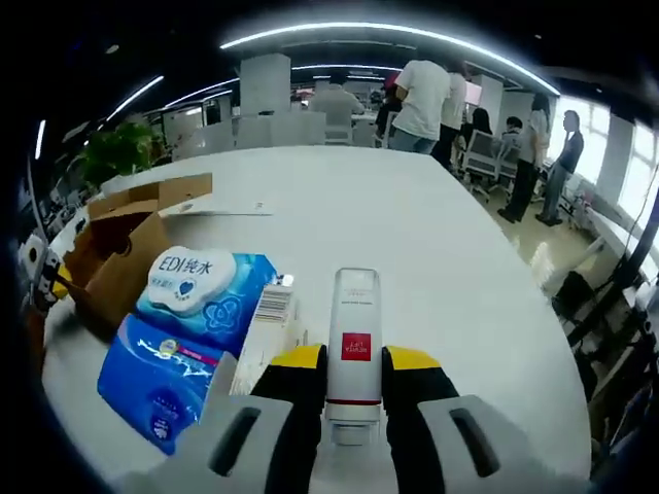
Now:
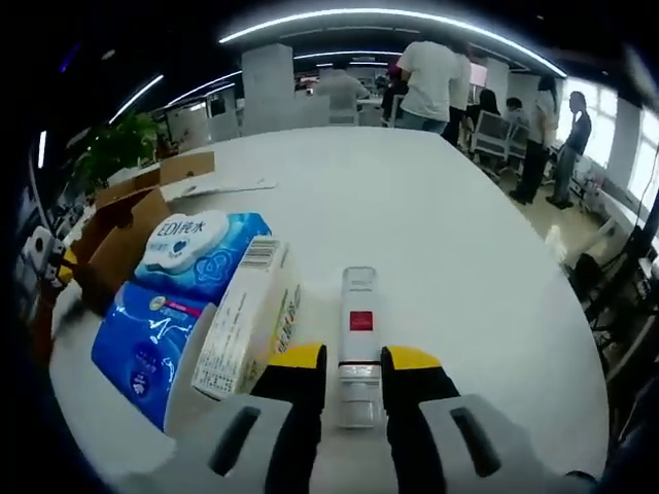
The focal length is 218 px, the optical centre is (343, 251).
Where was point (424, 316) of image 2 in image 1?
hidden
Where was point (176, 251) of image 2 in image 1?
[183, 293]
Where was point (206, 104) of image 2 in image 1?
[202, 109]
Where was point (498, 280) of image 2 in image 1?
[489, 317]
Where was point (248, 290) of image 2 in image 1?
[267, 346]
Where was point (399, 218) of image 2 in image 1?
[396, 255]
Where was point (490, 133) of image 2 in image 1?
[482, 152]
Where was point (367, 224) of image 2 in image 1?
[366, 261]
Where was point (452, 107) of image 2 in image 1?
[445, 125]
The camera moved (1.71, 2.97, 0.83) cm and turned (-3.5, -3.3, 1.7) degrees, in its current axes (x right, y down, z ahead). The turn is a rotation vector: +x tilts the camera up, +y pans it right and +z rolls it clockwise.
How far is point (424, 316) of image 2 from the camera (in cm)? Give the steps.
Match in image 1: hidden, so can't triangulate
Estimated depth ~ 18.2 cm
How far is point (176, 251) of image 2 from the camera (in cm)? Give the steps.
Match in image 1: (183, 293)
Lens distortion: too large to triangulate
Estimated depth ~ 14.4 cm
